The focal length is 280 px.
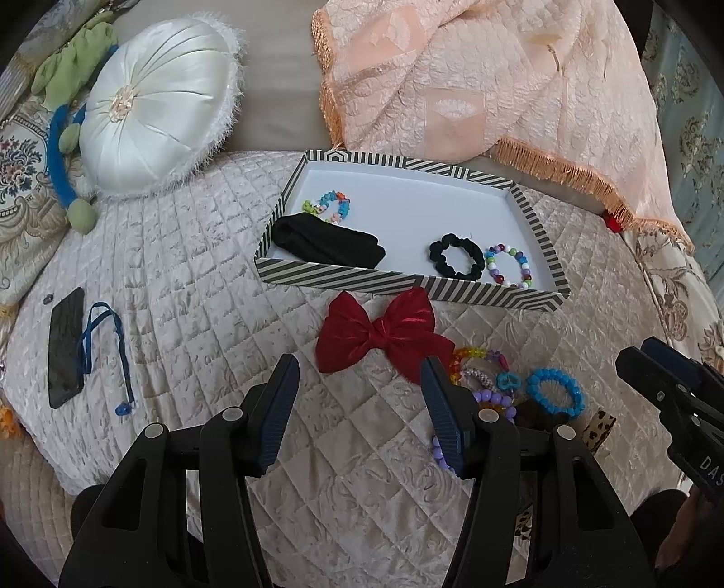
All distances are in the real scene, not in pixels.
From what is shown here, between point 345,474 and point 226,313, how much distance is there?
0.587ft

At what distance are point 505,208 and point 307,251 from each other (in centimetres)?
31.7

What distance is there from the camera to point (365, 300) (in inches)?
10.42

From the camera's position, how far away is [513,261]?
1.015 feet

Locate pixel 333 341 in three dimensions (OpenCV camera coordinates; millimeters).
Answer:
(-20, 36, 222)

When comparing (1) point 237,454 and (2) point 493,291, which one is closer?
(1) point 237,454

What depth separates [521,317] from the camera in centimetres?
26.4

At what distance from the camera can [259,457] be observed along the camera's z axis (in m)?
0.064

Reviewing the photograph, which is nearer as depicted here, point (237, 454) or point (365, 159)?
point (237, 454)

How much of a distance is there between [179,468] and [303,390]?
15.0 centimetres

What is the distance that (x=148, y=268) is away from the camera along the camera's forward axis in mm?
272

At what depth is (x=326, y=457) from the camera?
0.581ft

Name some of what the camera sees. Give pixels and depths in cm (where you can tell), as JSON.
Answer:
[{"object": "red bow", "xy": [383, 332], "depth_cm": 22.2}, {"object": "striped tray", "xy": [407, 286]}]

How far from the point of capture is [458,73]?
32.5 cm

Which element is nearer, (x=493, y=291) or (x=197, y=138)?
(x=493, y=291)

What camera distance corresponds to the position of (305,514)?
0.151 metres

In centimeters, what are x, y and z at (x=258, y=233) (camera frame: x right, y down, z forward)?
(-12.1, -7.7, 31.7)

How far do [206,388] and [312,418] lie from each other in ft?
0.306
